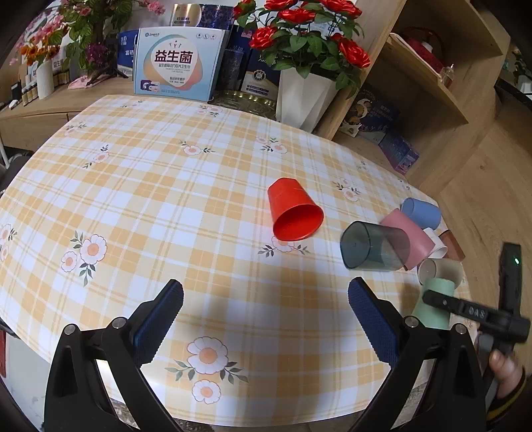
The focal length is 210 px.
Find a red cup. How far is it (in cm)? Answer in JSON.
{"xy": [296, 216], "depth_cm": 28.4}
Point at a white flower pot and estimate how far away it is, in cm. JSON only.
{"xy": [303, 101], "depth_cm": 45.4}
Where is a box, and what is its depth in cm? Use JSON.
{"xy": [398, 150], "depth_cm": 65.8}
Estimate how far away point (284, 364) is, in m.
0.17
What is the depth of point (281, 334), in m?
0.19
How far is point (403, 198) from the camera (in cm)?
49.1
